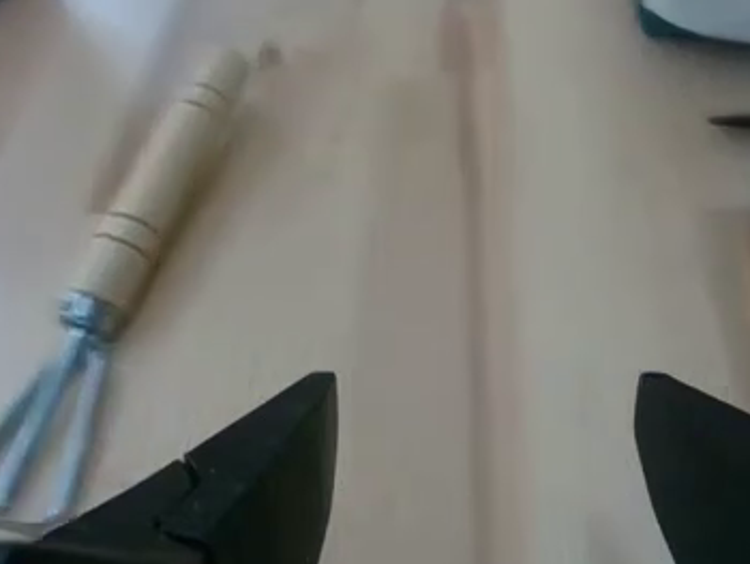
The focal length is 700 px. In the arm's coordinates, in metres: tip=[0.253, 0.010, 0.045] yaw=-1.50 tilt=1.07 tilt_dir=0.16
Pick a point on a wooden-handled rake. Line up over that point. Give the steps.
Wooden-handled rake: at (142, 256)
Where the gripper would land: (509, 512)
Error right in the picture ≈ -0.092 m
Error up in the picture ≈ 0.070 m
Picture right, in the arm's axes = (cos(yaw), sin(yaw)) = (cos(-1.50), sin(-1.50)) = (0.071, -0.997)
Picture up, in the arm's axes = (-sin(yaw), cos(yaw)) = (0.997, 0.071)
Move = error right · picture right + error up · picture up = -0.092 · (0.071, -0.997) + 0.070 · (0.997, 0.071) = (0.063, 0.097) m
New position = tip + move = (0.253, 0.010) + (0.063, 0.097) = (0.316, 0.107) m
Length of the move = √(0.063² + 0.097²) = 0.116 m
Lined up to begin with (within 0.02 m)? 0.116 ≥ 0.02, so no
